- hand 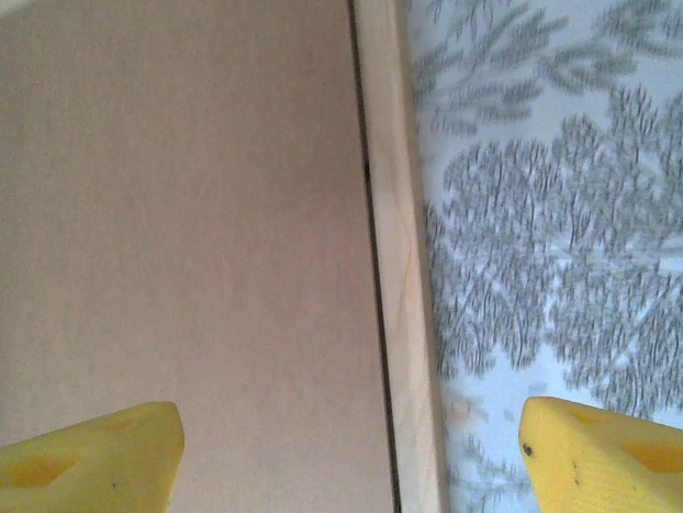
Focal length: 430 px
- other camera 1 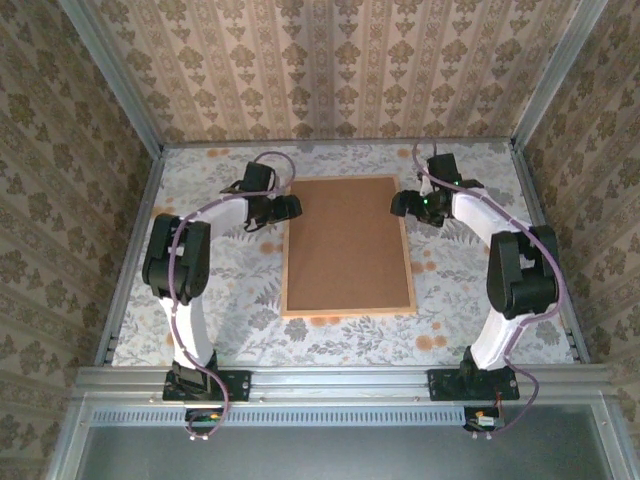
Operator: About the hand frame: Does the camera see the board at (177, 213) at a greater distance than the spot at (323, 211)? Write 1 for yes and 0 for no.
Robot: 1
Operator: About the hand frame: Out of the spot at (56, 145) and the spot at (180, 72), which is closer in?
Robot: Should be the spot at (180, 72).
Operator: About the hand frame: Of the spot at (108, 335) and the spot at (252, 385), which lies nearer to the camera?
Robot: Should be the spot at (252, 385).
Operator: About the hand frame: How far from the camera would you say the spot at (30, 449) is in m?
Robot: It's about 0.071 m away.
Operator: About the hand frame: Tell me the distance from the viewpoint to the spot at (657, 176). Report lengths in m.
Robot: I'd say 0.131 m.
